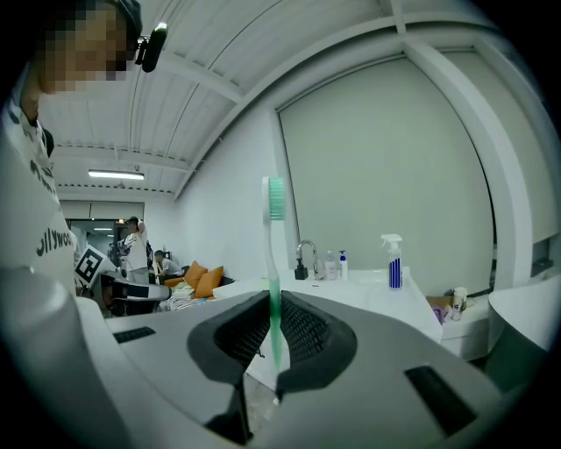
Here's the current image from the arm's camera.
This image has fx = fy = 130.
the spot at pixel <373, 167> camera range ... 77 cm
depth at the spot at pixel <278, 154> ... 115 cm
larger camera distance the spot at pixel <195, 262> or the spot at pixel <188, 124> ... The spot at pixel <195, 262>
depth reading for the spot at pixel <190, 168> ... 233 cm
